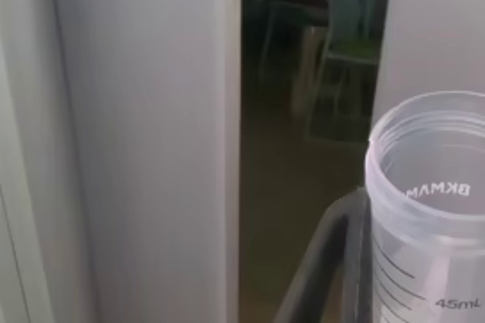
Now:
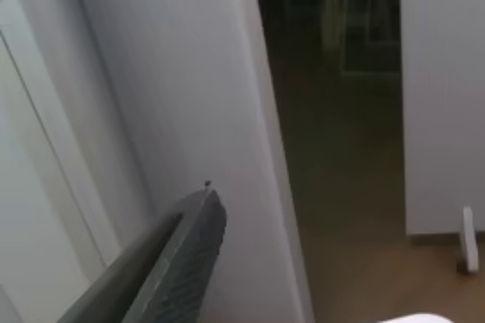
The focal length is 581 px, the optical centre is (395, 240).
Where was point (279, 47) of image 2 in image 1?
[247, 102]
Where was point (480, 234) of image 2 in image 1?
hidden
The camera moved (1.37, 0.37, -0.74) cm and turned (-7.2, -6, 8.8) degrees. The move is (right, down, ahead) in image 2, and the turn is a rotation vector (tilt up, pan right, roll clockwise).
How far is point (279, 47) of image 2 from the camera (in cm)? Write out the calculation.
Same point in image 1: (247, 102)
Lens distortion: small
Corrected for the turn = (247, 102) rotated by (7.2, 6, -8.8) degrees = (281, 47)
Disparity in x = 281 - 279 = 2 px, too small to triangulate
Depth by eye: about 272.6 cm
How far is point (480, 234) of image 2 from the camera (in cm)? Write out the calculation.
Same point in image 1: hidden, so can't triangulate
Depth by eye: about 157.6 cm
